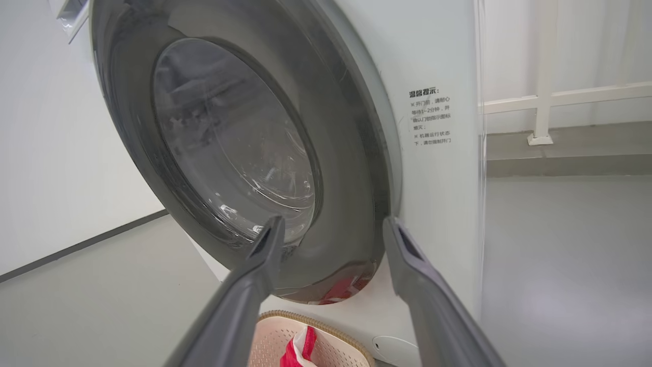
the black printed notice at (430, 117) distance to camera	210 mm
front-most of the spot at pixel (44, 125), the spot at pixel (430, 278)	the spot at pixel (430, 278)
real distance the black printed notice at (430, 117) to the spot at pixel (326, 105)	89 mm
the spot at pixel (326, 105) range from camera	199 mm
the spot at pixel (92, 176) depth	1596 mm
